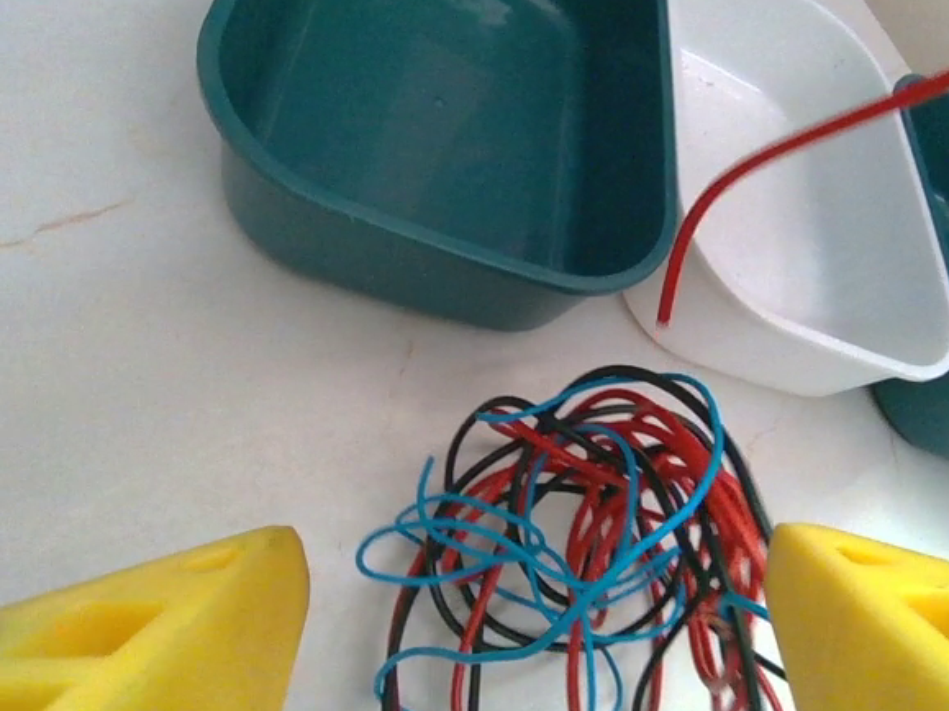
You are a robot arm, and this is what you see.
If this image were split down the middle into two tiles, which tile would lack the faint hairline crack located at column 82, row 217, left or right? right
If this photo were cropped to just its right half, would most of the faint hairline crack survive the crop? no
